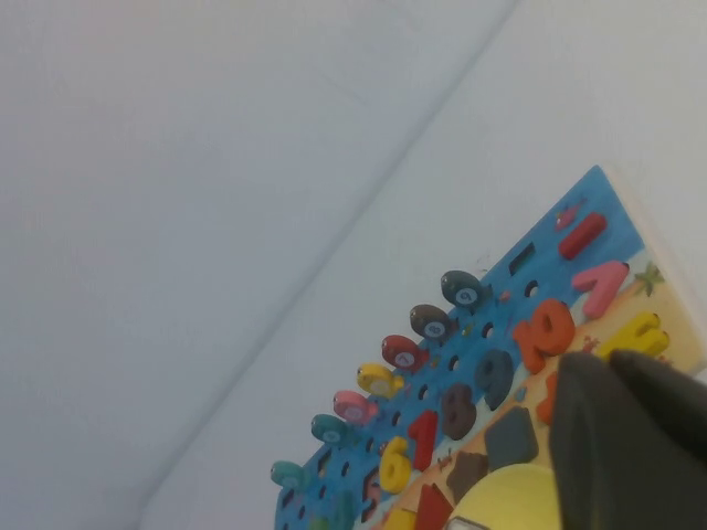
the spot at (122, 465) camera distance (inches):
42.4
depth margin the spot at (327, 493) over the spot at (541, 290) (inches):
6.3
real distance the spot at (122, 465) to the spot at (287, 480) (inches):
20.8
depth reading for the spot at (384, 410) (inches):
22.3
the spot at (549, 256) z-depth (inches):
17.7
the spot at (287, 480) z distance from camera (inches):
25.8
